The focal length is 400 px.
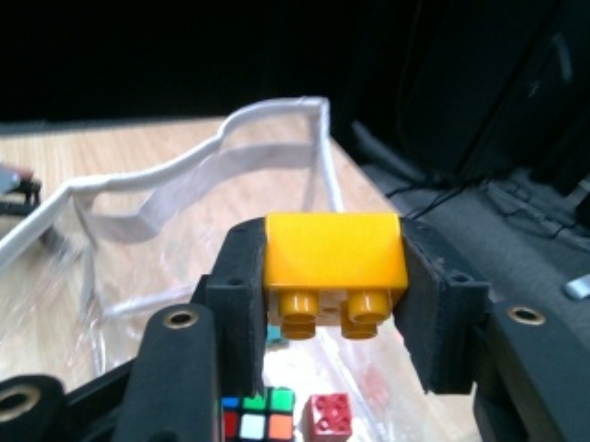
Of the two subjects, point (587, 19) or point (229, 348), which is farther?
point (587, 19)

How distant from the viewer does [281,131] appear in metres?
0.30

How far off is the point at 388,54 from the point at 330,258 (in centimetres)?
162.6

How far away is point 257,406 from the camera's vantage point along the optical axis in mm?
268

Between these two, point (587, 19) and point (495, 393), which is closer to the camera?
point (495, 393)

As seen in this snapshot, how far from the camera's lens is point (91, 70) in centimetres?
109.8

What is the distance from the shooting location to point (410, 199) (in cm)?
163.7

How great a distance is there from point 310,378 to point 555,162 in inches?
78.28

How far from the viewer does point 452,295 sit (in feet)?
0.23

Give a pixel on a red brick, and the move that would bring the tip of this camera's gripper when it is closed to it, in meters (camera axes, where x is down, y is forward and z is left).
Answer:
(329, 417), offset (0.146, 0.198, -0.017)

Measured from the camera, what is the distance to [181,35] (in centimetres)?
117.9

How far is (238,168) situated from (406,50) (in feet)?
4.56

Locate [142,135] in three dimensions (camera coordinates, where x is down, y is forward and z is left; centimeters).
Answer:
(-11.7, 54.8, 20.8)

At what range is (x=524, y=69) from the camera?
1.31m

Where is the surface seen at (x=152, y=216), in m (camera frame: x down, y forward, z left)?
(-0.003, 0.235, 0.084)

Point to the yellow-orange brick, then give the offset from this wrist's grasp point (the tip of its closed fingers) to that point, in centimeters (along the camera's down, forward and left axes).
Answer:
(334, 251), offset (0.0, -2.3, 0.1)

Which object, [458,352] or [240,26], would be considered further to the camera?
[240,26]

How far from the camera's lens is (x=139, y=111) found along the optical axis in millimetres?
1262

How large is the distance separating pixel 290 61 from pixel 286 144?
1273mm

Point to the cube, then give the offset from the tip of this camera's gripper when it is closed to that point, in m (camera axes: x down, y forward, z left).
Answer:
[257,413], offset (0.121, 0.153, 0.034)
